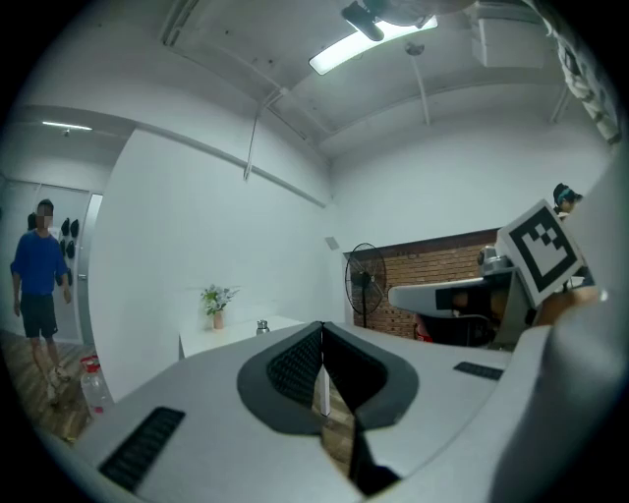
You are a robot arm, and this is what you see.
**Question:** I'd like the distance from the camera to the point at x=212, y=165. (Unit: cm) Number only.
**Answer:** 98.4

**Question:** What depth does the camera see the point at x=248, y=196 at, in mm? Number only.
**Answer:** 1236

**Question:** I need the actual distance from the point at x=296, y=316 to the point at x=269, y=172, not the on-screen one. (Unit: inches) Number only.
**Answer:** 60.2

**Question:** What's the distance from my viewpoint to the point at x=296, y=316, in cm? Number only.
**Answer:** 147.3

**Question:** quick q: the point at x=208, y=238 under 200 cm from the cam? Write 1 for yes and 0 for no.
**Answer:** 1

